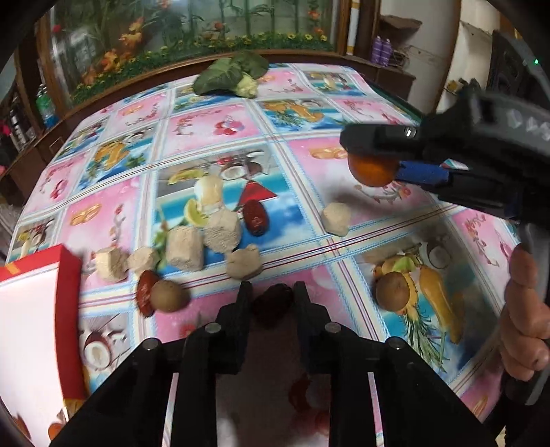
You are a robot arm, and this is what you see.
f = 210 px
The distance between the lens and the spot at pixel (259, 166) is 20.0 centimeters.
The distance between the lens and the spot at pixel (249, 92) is 29.9 centimeters.
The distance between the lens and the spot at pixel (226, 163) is 20.3 centimeters.
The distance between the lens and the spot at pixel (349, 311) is 12.3 centimeters.
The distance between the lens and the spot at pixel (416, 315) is 11.8 centimeters.
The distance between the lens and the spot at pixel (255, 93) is 30.5 centimeters.
